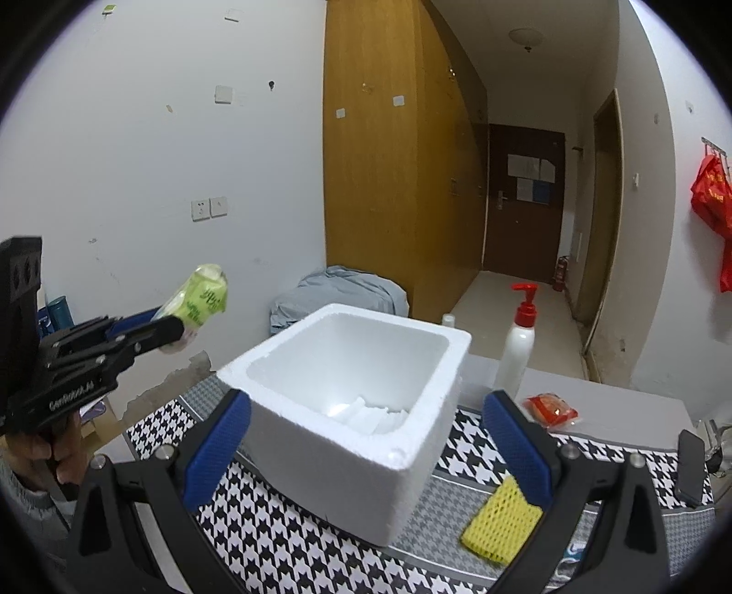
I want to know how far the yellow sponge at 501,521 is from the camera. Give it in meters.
Maybe 0.201 meters.
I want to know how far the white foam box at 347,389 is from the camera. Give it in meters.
Maybe 0.352 meters.
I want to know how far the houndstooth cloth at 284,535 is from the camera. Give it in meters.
Maybe 0.209 meters.
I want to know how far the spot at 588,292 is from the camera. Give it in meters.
Maybe 2.045 meters.
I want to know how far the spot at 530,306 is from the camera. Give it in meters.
Maybe 0.303 meters.
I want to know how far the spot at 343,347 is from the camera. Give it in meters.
Maybe 0.329 meters.
